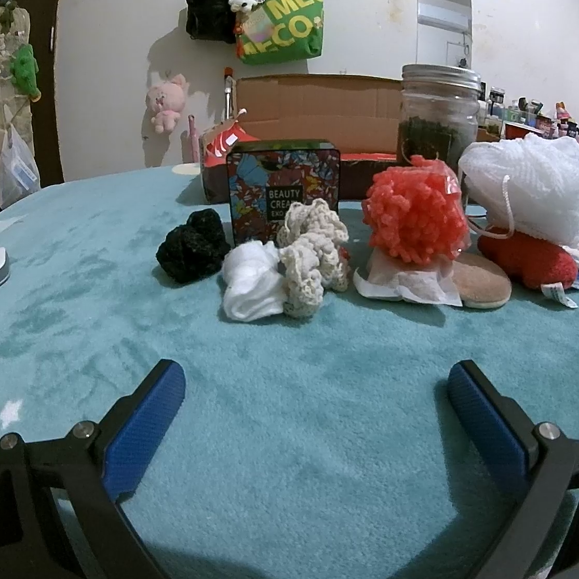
Prompt: With the camera turning leftward, would whatever is at the centre of the current view leave the shot earlier or later than the tall jar?
a) earlier
b) later
Response: b) later

Prompt: Which has fewer pixel columns between it and the image's right edge: the tall jar or the black scrunchie?
a) the black scrunchie
b) the tall jar
Response: b) the tall jar

Prompt: Left or right: which direction should I push the orange pouf to widen its gap from the photo's centre line?
a) right
b) left
Response: a) right

Prompt: Suppose the image is mirrored so that its top and bottom trade places. Is the black scrunchie then on the right or left side?
a) left
b) right
Response: a) left

